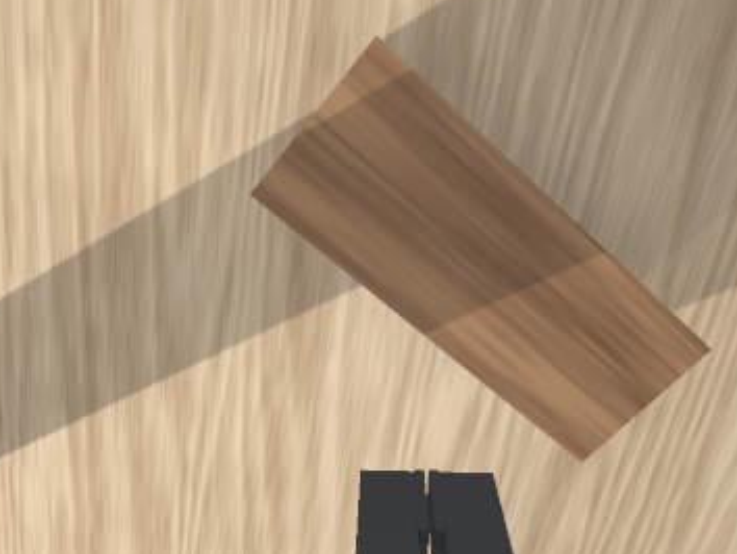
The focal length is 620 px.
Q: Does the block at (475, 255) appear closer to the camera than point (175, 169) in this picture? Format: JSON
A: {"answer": true}
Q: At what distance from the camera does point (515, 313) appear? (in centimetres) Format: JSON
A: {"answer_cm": 19.4}
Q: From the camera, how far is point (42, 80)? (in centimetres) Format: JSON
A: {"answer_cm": 24.1}
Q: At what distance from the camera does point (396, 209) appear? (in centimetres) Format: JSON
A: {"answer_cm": 18.4}
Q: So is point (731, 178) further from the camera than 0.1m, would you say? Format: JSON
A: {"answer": true}
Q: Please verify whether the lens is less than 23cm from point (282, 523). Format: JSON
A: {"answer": false}
